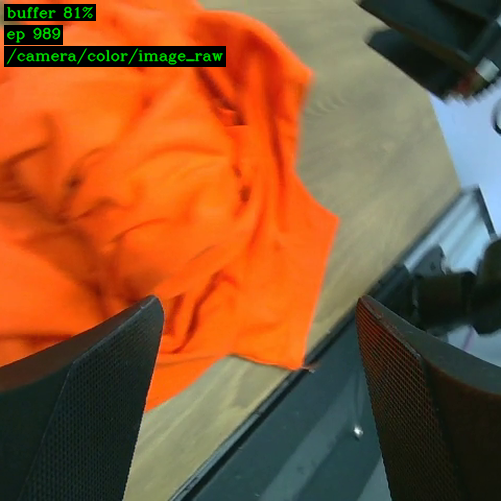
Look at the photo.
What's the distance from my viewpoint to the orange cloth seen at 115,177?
18.5 centimeters

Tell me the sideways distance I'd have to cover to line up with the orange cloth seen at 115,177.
Left 6.6 centimeters

